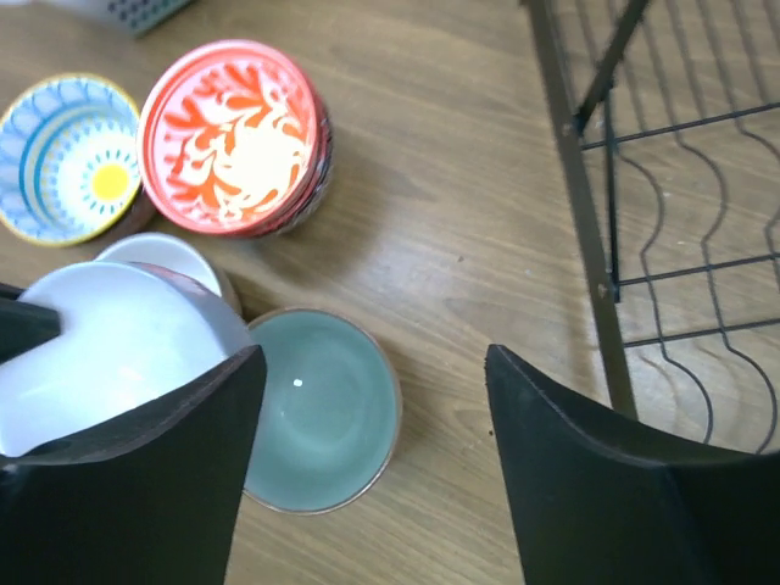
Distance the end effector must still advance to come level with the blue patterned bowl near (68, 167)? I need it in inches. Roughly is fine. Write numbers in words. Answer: nine inches
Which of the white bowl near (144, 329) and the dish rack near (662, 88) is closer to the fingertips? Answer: the white bowl
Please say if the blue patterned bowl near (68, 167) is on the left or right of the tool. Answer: left
